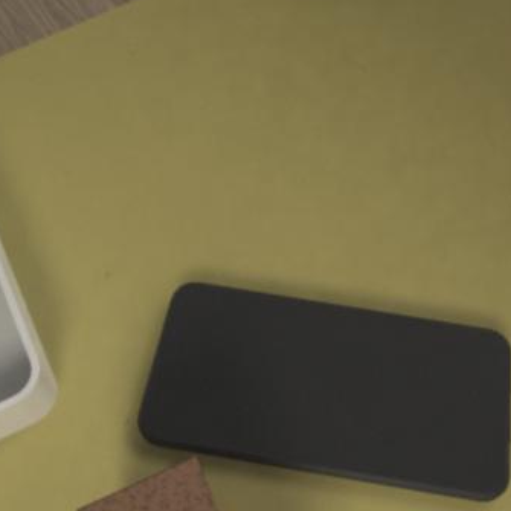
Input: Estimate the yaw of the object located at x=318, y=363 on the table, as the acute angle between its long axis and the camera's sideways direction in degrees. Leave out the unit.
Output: 11
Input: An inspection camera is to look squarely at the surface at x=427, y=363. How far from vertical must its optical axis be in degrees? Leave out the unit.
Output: 0
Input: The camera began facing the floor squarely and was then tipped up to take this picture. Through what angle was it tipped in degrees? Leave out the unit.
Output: 29
